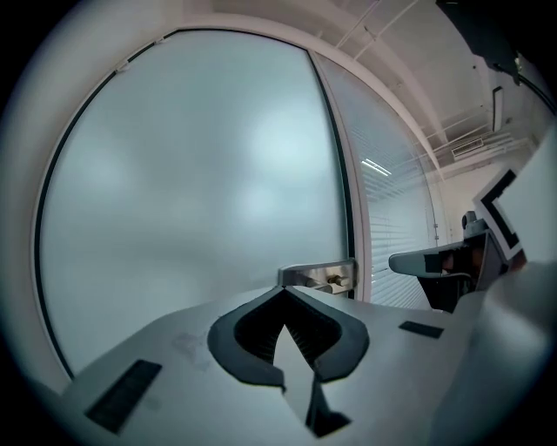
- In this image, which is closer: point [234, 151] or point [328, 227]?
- Point [234, 151].
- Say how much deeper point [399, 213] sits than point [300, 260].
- 19.4 centimeters.
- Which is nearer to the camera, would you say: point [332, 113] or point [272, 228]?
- Point [272, 228].
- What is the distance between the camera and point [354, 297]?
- 26.0 centimeters.
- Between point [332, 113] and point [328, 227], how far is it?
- 39.5 centimeters.
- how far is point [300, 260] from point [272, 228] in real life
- 8.4 centimeters.
